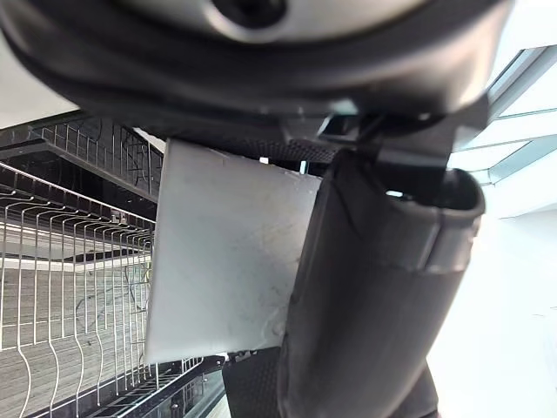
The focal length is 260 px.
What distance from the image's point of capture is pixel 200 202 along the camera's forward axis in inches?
3.76

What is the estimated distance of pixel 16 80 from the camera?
0.608 ft

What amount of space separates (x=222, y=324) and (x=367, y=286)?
2.39 inches

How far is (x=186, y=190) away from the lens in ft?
0.304

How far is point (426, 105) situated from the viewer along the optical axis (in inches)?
2.22

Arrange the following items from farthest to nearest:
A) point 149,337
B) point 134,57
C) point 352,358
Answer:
1. point 149,337
2. point 352,358
3. point 134,57

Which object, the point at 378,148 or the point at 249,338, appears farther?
the point at 249,338

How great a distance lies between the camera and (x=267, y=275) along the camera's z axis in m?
0.102

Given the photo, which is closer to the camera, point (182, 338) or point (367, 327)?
point (367, 327)

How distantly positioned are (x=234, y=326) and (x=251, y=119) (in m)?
0.074

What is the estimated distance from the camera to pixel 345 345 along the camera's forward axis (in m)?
0.067

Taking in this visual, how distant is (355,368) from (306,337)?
0.049 ft

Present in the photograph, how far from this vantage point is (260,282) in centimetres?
10.1

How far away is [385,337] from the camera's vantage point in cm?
6.3

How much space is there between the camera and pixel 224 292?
98mm

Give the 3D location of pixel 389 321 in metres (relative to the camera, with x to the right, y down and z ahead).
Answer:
(0.023, 0.024, 0.062)

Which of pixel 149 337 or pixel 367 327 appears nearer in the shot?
pixel 367 327

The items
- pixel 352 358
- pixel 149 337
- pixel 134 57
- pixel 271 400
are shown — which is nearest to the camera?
pixel 134 57

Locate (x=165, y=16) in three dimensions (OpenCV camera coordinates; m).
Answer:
(-0.020, -0.032, 0.042)

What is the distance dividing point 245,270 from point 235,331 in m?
0.023

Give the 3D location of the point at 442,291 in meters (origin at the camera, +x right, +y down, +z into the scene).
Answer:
(0.034, 0.016, 0.059)

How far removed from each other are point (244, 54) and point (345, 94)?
0.069 feet

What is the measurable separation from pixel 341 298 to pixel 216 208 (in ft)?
0.187
